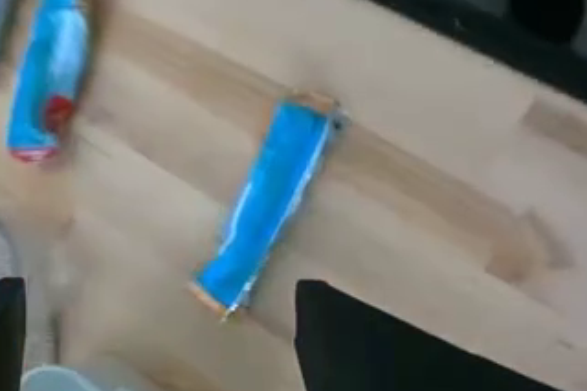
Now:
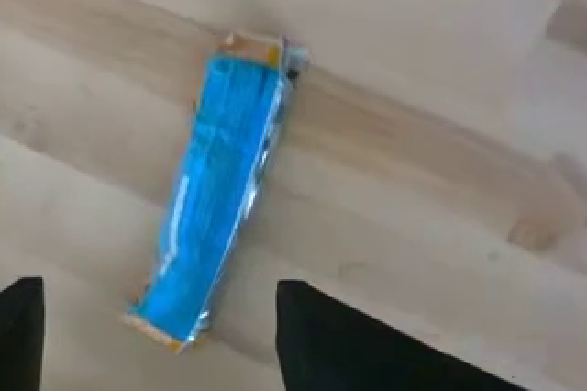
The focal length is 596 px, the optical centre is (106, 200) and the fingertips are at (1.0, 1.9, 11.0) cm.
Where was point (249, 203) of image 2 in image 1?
[293, 209]
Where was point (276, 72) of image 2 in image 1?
[325, 118]
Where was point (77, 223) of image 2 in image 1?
[161, 210]
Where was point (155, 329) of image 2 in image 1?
[208, 296]
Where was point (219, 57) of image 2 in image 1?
[285, 103]
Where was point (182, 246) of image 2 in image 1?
[239, 232]
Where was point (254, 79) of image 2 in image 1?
[309, 122]
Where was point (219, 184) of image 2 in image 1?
[273, 191]
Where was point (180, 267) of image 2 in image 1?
[235, 248]
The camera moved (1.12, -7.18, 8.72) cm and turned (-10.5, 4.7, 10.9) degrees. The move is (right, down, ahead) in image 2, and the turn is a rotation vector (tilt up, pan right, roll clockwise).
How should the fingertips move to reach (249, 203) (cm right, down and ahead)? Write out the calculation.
Same point in image 1: (293, 209)
Lens distortion: small
Without the rotation = (293, 209) rotated by (10.5, -4.7, -10.9) degrees = (232, 69)
Disparity in y = 69 - 203 = -134 px
Pixels from centre = 69 - 200 = -131 px
Depth = (focal length * move down - pixels from centre * move ahead) / disparity = (596 * (-7.18) - (-131) * 8.72) / (-134) = (-4279.28 - (-1142.32)) / (-134) = -3136.96 / (-134) = 23.4 cm
Right of the camera = (x - centre x) * depth / focal length = (249 - 106) * 23.4 / 596 = 5.6 cm
Down from the camera = (y - centre y) * depth / focal length = (203 - 200) * 23.4 / 596 = 0.1 cm
From the fingertips = (right, down, depth) - fingertips = (5.6, 0.1, 23.4) - (1.0, 1.9, 11.0) = (4.6, -1.8, 12.4) cm
Between the fingers? no
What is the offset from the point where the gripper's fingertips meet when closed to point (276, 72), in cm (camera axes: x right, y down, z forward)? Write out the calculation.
Same point in image 1: (325, 118)
Lens distortion: small
Without the rotation = (325, 118) rotated by (10.5, -4.7, -10.9) degrees = (250, -30)
Disparity in y = -30 - 72 = -102 px
Pixels from centre = -30 - 200 = -230 px
Depth = (focal length * move down - pixels from centre * move ahead) / disparity = (596 * (-7.18) - (-230) * 8.72) / (-102) = (-4279.28 - (-2005.6)) / (-102) = -2273.68 / (-102) = 22.3 cm
Right of the camera = (x - centre x) * depth / focal length = (276 - 106) * 22.3 / 596 = 6.4 cm
Down from the camera = (y - centre y) * depth / focal length = (72 - 200) * 22.3 / 596 = -4.8 cm
From the fingertips = (right, down, depth) - fingertips = (6.4, -4.8, 22.3) - (1.0, 1.9, 11.0) = (5.4, -6.7, 11.3) cm
Between the fingers? no
